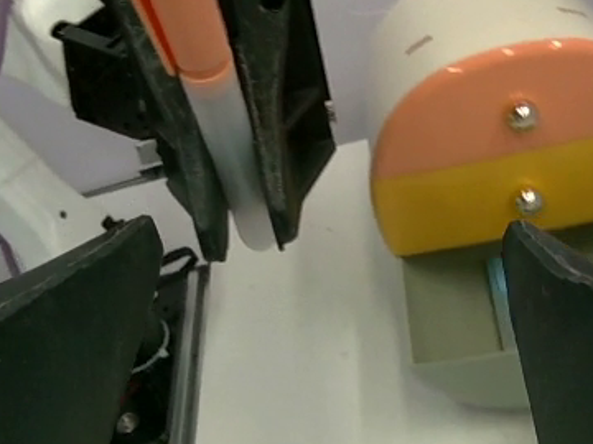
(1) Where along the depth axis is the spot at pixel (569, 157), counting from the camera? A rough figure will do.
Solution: The spot at pixel (569, 157) lies at roughly 45 centimetres from the camera.
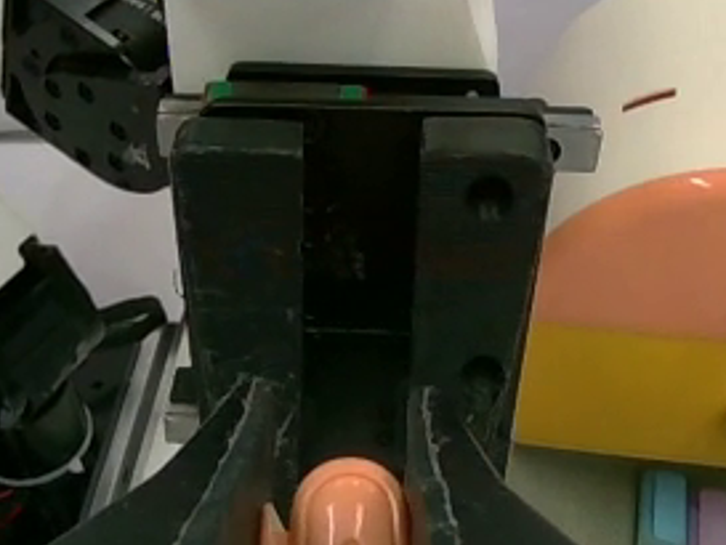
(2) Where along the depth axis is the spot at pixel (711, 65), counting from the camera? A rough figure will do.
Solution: The spot at pixel (711, 65) lies at roughly 42 centimetres from the camera.
